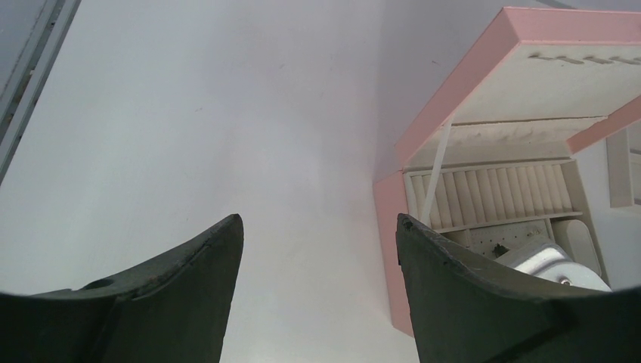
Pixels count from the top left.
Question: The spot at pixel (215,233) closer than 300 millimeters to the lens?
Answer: Yes

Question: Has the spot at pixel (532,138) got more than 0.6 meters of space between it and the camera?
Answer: No

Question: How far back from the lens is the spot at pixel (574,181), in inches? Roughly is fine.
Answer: ~15 inches

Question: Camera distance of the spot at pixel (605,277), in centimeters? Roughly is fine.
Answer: ~35 centimeters

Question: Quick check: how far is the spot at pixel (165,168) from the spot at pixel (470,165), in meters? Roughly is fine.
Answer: ~0.34 meters

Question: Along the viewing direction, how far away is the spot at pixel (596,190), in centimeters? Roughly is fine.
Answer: ~49 centimeters

